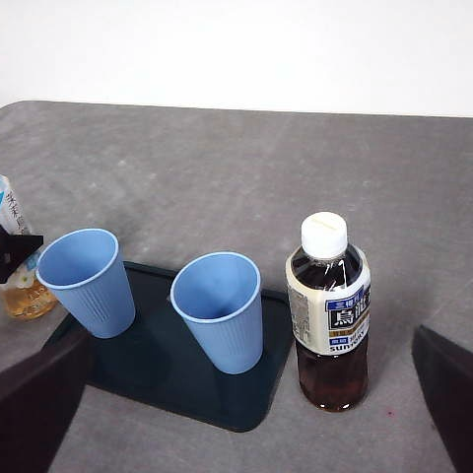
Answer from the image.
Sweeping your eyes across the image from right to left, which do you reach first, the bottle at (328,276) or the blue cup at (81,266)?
the bottle
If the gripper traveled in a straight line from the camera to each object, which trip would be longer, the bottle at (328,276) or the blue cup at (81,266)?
the blue cup
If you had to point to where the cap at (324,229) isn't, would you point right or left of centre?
left
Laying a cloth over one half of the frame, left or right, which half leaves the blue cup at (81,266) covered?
left
